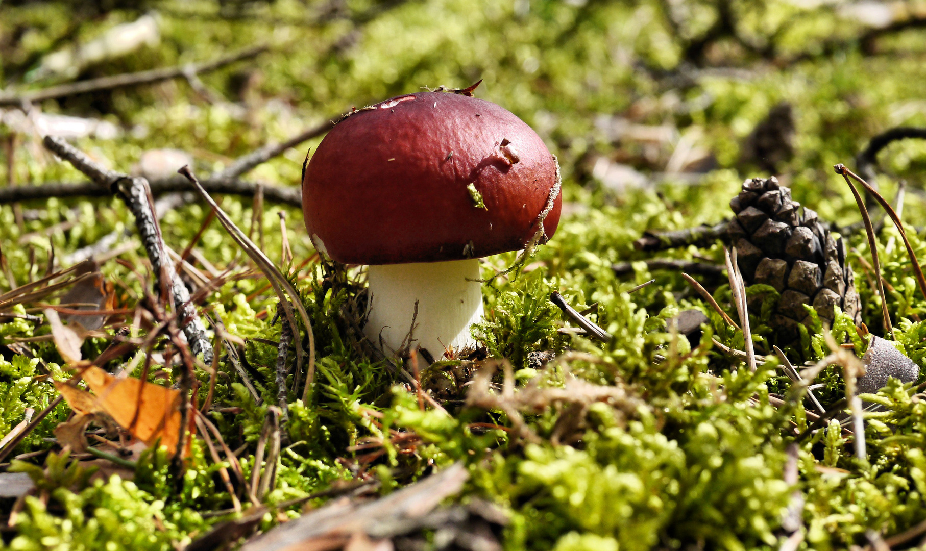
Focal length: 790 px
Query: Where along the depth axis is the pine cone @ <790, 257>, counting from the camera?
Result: around 0.225 metres
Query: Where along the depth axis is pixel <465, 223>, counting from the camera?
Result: around 0.184 metres
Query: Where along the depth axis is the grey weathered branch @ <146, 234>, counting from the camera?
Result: around 0.219 metres
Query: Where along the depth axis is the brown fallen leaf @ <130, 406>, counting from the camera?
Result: around 0.166 metres
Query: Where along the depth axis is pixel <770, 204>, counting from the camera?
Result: around 0.228 metres
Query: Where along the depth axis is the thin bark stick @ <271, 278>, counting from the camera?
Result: around 0.206 metres
